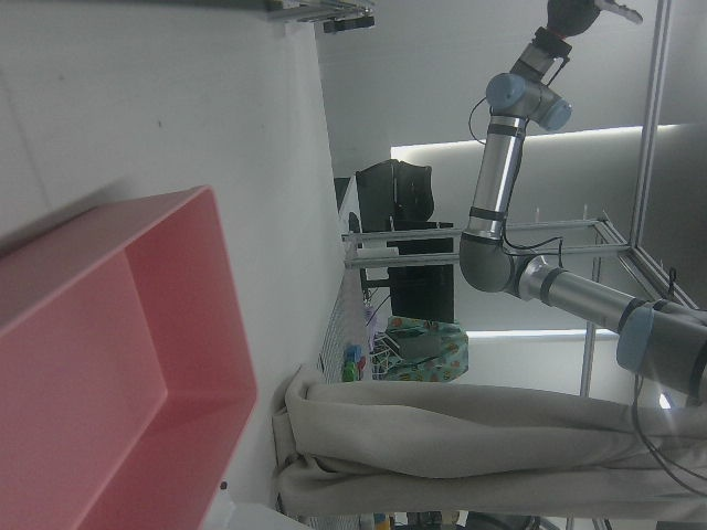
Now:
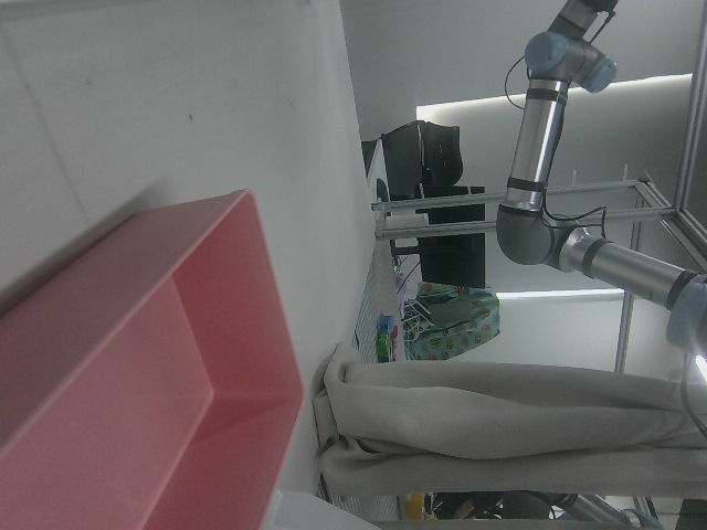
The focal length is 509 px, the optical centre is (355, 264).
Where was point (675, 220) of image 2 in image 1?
[631, 256]
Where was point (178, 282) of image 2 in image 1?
[135, 273]
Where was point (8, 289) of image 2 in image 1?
out of view
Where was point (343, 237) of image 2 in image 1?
[310, 261]
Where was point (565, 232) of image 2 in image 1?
[524, 260]
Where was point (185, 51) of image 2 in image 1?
[158, 63]
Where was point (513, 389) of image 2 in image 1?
[469, 408]
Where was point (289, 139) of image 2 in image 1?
[259, 159]
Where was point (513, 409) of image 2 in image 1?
[468, 427]
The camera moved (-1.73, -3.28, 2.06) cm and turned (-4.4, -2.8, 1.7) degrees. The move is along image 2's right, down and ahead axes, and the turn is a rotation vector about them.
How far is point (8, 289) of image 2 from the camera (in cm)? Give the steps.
In image 1: out of view, so can't triangulate
Estimated depth: about 26.6 cm
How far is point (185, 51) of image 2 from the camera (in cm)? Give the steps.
In image 1: (158, 63)
Lens distortion: small
Corrected for the turn = (158, 63) rotated by (4.4, 2.8, -1.7) degrees = (174, 26)
Disparity in y = 26 - 51 = -25 px
Pixels from centre = 26 - 264 = -238 px
Depth = (focal length * move down - pixels from centre * move ahead) / disparity = (509 * (-3.28) - (-238) * 2.06) / (-25) = (-1669.52 - (-490.28)) / (-25) = -1179.24 / (-25) = 47.2 cm
